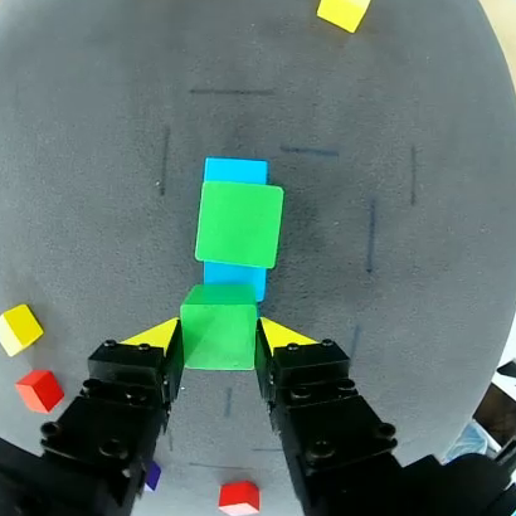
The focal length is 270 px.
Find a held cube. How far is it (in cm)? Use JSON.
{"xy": [218, 319], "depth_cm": 9.4}
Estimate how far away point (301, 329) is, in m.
0.15
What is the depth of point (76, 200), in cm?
16.2
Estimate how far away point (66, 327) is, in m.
0.17
